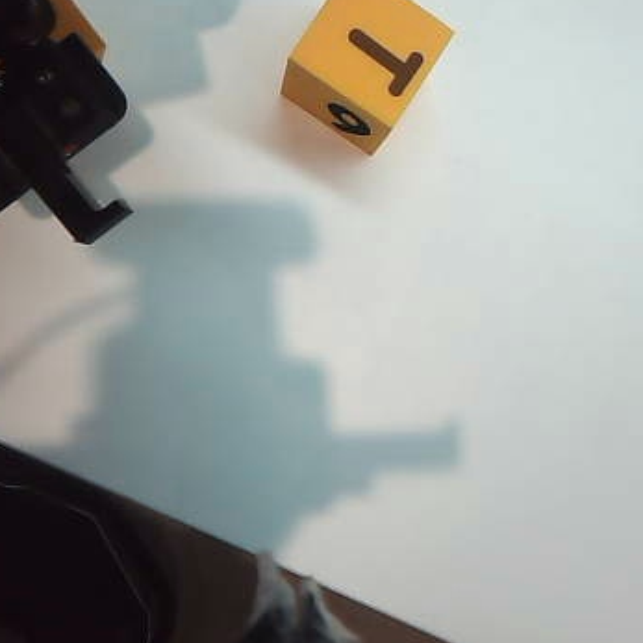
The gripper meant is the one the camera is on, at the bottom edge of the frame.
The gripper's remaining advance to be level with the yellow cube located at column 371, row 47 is 11.0 in.
